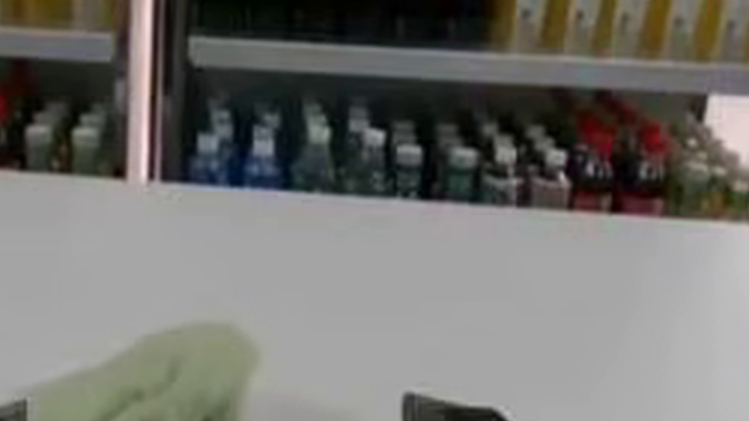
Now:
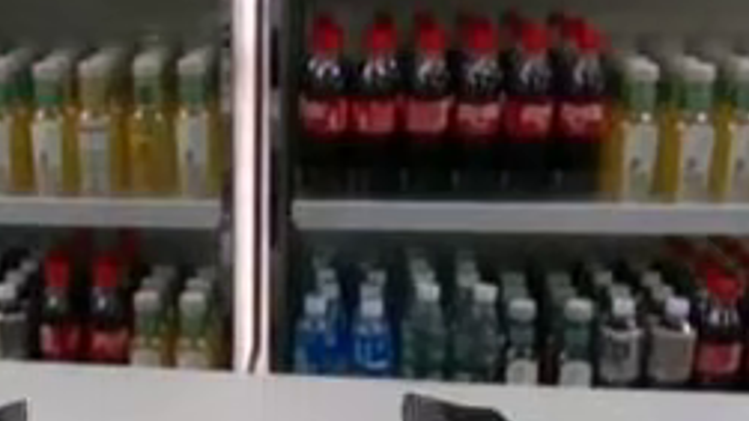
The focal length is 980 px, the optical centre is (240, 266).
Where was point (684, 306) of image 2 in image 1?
[563, 157]
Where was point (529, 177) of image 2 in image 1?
[424, 24]
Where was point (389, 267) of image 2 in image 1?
[283, 110]
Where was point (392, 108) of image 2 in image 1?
out of view
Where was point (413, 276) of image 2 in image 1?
[306, 119]
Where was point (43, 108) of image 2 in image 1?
out of view
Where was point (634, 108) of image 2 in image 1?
out of view
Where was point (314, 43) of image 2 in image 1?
out of view
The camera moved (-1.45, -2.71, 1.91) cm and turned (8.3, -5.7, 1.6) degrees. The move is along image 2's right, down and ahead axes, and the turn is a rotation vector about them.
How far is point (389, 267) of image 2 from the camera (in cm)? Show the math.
Match in image 1: (283, 110)
Lens distortion: small
Without the rotation = (283, 110) rotated by (-8.3, 5.7, -1.6) degrees = (378, 250)
Shift in y = 250 - 267 = -17 px
Pixels from centre = 250 - 266 = -16 px
Depth = (focal length × move down - pixels from centre × move ahead) / shift = (980 × (-2.71) - (-16) × 1.91) / (-17) = (-2655.8 - (-30.56)) / (-17) = -2625.24 / (-17) = 154.4 cm
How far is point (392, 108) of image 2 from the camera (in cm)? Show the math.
Match in image 1: out of view, so can't triangulate
Depth by eye ≈ 135.1 cm
